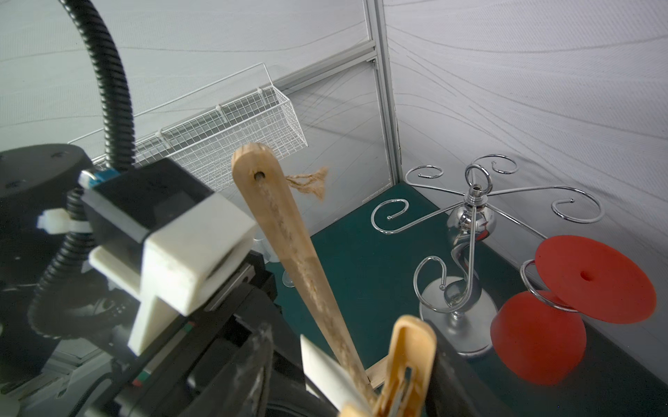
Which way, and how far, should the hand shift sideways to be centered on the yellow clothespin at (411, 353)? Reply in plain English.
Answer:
Maybe 24 millimeters right.
